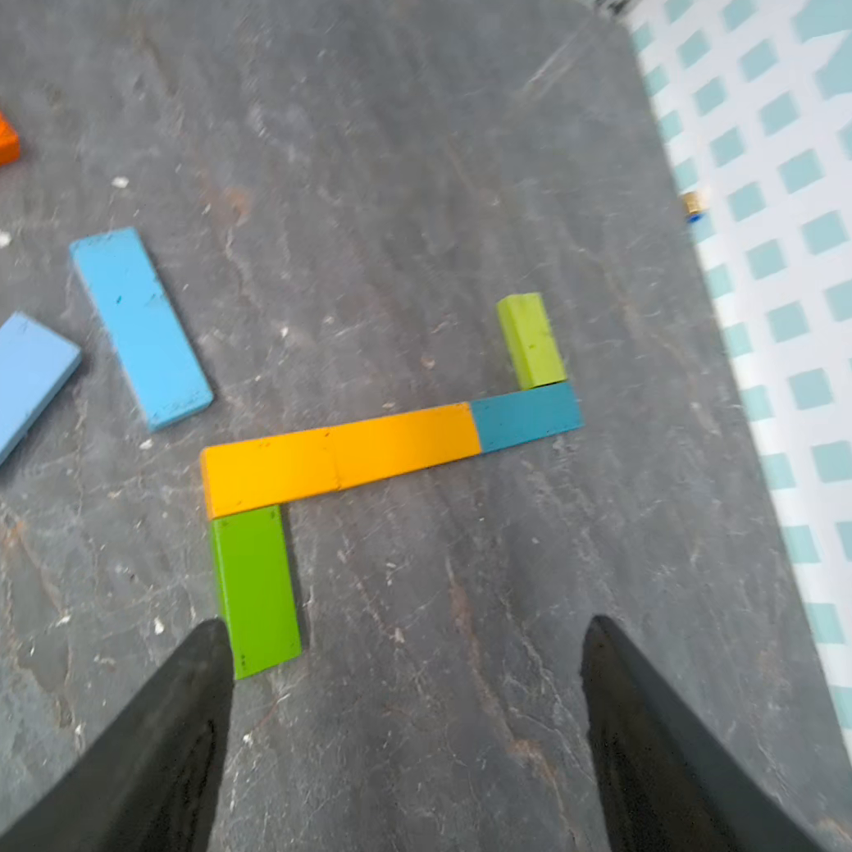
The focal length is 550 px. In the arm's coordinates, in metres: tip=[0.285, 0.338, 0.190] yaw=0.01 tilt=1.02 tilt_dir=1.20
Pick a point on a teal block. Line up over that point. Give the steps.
Teal block: at (525, 415)
Where the gripper would land: (197, 644)
Offset right in the picture ≈ 0.175 m
Offset up in the picture ≈ 0.121 m
Picture right, in the arm's axes = (cos(yaw), sin(yaw)) = (cos(0.01), sin(0.01)) = (1.000, 0.010)
Picture up, in the arm's axes = (-sin(yaw), cos(yaw)) = (-0.010, 1.000)
Move = offset right × picture right + offset up × picture up = 0.175 × (1.000, 0.010) + 0.121 × (-0.010, 1.000) = (0.174, 0.123) m
Target = tip + move = (0.285, 0.338) + (0.174, 0.123) = (0.459, 0.461) m
Length of the move = √(0.174² + 0.123²) = 0.213 m
Lined up already (within 0.02 m)? 0.213 ≥ 0.02, so no
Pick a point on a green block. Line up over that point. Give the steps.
Green block: at (254, 589)
Where the gripper would land: (197, 644)
Offset right in the picture ≈ 0.017 m
Offset up in the picture ≈ 0.020 m
Picture right, in the arm's axes = (cos(yaw), sin(yaw)) = (cos(0.01), sin(0.01)) = (1.000, 0.010)
Picture up, in the arm's axes = (-sin(yaw), cos(yaw)) = (-0.010, 1.000)
Move = offset right × picture right + offset up × picture up = 0.017 × (1.000, 0.010) + 0.020 × (-0.010, 1.000) = (0.017, 0.020) m
Target = tip + move = (0.285, 0.338) + (0.017, 0.020) = (0.302, 0.358) m
Length of the move = √(0.017² + 0.020²) = 0.026 m
Lined up already (within 0.02 m)? 0.026 ≥ 0.02, so no
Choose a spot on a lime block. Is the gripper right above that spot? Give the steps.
Lime block: at (530, 341)
Where the gripper would land: (197, 644)
Offset right in the picture ≈ 0.185 m
Offset up in the picture ≈ 0.171 m
Picture right, in the arm's axes = (cos(yaw), sin(yaw)) = (cos(0.01), sin(0.01)) = (1.000, 0.010)
Picture up, in the arm's axes = (-sin(yaw), cos(yaw)) = (-0.010, 1.000)
Move = offset right × picture right + offset up × picture up = 0.185 × (1.000, 0.010) + 0.171 × (-0.010, 1.000) = (0.183, 0.173) m
Target = tip + move = (0.285, 0.338) + (0.183, 0.173) = (0.468, 0.511) m
Length of the move = √(0.183² + 0.173²) = 0.252 m
Lined up (within 0.02 m)? 0.252 ≥ 0.02, so no
